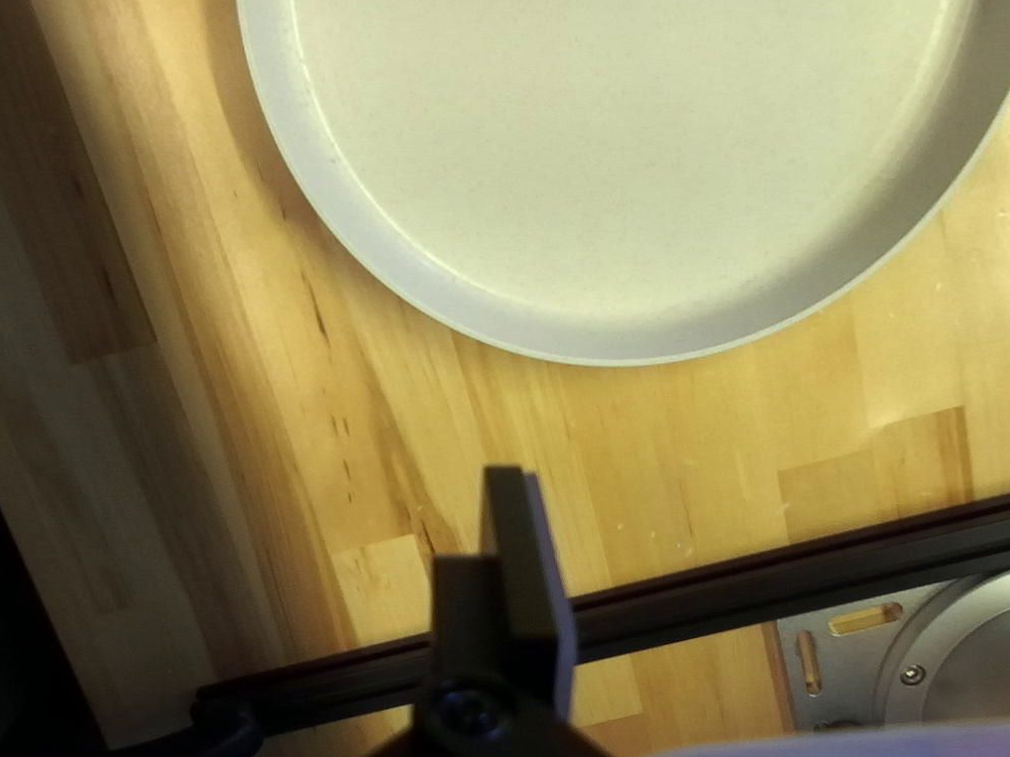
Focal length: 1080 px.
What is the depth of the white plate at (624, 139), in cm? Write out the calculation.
Actual span ~ 22.5 cm
Edges: (284, 154), (974, 154)
Apparent span = 974 - 284 = 690 px
Depth = focal length * actual span / apparent span = 1080 * 22.5 / 690 = 35.2 cm
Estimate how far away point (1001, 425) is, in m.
0.397
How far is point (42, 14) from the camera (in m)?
0.357
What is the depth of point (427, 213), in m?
0.371
